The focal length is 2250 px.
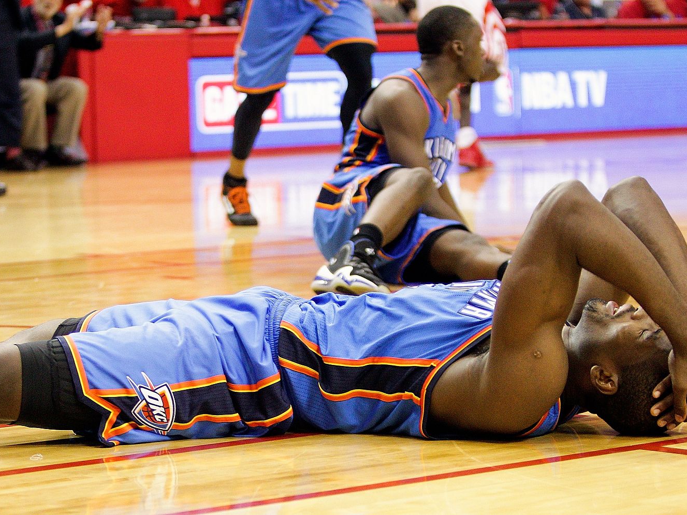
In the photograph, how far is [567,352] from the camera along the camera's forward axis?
12.2 feet

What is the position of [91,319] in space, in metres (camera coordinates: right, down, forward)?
(-0.45, 0.11, 4.01)

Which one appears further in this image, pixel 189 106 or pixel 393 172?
pixel 189 106

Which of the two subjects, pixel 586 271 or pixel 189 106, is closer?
pixel 586 271

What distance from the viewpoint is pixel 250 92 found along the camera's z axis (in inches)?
393

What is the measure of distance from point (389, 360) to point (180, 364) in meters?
0.35

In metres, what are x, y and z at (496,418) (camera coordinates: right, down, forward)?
(0.25, 0.26, 3.60)

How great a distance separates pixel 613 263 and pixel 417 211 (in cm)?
358

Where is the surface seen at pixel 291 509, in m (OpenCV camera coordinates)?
(-0.07, 0.33, 2.97)

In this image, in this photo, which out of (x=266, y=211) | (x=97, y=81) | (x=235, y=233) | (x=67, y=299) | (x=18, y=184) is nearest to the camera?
(x=67, y=299)

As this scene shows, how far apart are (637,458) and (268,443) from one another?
0.67 m

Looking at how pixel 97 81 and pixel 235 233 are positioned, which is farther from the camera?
pixel 97 81

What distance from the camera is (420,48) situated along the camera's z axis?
25.1 feet

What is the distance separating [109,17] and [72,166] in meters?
1.22

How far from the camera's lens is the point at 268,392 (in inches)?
150

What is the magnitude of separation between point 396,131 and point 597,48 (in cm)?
1395

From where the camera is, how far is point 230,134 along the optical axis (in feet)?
61.9

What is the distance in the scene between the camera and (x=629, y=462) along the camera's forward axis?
3357mm

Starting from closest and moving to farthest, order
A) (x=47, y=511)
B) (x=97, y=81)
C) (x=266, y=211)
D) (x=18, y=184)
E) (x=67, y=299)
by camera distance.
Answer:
(x=47, y=511) → (x=67, y=299) → (x=266, y=211) → (x=18, y=184) → (x=97, y=81)

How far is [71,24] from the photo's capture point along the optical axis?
1700cm

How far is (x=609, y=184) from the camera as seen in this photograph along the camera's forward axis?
39.8 feet

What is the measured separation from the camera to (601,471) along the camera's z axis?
10.7 ft

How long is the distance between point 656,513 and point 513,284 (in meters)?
0.70
